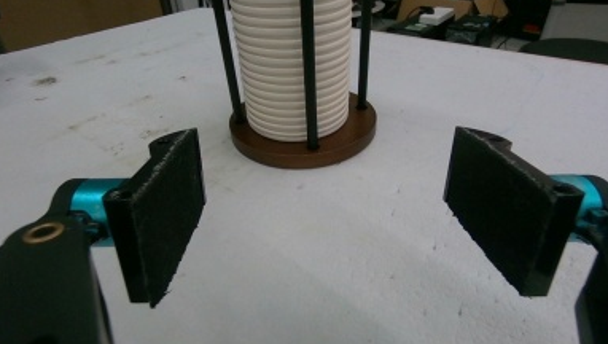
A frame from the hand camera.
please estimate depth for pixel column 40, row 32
The depth is 60.4 inches.

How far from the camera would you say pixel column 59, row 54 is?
Around 17.7 inches.

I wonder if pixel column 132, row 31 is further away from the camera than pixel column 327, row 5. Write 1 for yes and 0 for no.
1

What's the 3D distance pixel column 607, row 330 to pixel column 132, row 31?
My estimate is 24.4 inches.

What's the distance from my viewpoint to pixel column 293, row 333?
About 5.2 inches from the camera.

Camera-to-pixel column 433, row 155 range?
I'd say 8.8 inches.

